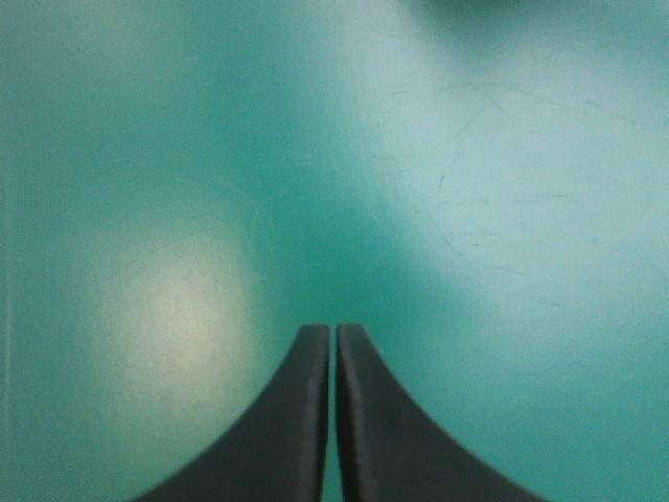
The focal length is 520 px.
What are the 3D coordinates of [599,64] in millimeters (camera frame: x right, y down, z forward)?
(116, -69, 225)

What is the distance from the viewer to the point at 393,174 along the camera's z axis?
23.6cm

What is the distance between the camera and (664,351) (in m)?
0.222

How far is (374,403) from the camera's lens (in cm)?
8.3

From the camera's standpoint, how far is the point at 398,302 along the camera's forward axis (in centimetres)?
23.5

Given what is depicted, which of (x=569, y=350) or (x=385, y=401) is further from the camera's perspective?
(x=569, y=350)

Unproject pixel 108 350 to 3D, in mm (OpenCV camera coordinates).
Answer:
(-107, 61, 251)

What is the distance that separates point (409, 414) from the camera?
0.261 feet

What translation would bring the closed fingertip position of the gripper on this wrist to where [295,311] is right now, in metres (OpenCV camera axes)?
(-0.018, 0.009, 0.121)

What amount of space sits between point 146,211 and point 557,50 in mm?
201

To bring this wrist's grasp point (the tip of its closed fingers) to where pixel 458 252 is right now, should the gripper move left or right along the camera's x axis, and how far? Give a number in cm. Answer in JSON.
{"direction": "right", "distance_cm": 5.6}

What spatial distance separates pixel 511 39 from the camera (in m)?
0.230

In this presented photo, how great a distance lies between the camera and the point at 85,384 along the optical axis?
0.252 metres

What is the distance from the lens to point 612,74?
0.736ft

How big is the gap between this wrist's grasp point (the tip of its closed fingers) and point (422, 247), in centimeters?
12.3

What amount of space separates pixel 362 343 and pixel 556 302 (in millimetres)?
154

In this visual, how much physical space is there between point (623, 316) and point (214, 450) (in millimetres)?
209

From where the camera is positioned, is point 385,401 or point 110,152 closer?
point 385,401

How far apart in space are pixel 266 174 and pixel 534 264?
128 millimetres

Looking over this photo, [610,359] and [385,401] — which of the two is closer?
[385,401]

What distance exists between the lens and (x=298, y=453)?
0.226 ft

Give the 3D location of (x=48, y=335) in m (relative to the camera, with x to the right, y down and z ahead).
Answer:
(-0.137, 0.054, 0.254)

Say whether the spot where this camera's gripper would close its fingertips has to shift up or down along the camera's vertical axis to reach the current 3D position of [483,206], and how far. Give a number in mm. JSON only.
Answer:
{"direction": "up", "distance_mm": 40}

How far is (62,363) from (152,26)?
16.8 centimetres

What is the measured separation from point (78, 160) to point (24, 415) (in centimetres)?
12.8
